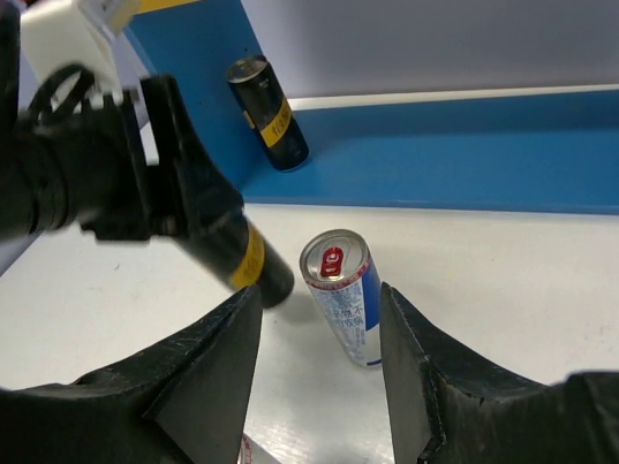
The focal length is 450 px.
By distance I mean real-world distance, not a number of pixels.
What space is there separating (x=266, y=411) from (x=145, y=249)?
32.8 centimetres

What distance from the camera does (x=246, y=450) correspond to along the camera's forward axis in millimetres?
257

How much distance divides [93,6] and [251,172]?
0.409 meters

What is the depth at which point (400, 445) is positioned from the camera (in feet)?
0.323

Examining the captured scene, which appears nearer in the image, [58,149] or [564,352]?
[58,149]

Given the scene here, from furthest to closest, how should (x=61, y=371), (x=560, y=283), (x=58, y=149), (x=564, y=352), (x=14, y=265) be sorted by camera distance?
(x=14, y=265) > (x=61, y=371) > (x=560, y=283) > (x=564, y=352) > (x=58, y=149)

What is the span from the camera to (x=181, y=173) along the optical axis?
0.925 ft

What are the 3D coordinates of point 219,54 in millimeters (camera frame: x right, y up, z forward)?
(-115, 228, 591)

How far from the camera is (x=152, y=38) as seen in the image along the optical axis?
0.496 m

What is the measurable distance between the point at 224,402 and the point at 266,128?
503 mm

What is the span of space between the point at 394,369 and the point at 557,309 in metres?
0.338

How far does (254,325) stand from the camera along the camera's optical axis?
0.455 ft

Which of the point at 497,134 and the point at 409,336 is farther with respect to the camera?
the point at 497,134

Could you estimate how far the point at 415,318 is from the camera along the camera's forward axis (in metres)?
0.111

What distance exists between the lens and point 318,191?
0.583m

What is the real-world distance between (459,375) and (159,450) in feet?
0.162

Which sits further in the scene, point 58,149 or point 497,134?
point 497,134

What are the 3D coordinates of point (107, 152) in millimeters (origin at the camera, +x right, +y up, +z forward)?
(-115, 45, 265)

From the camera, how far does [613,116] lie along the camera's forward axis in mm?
497

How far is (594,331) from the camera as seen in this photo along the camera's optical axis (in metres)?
0.356

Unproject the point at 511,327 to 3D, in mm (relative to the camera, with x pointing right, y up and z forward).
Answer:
(176, -83, 383)

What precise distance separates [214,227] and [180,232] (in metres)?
0.055

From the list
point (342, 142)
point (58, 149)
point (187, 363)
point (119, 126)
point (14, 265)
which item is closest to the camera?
point (187, 363)
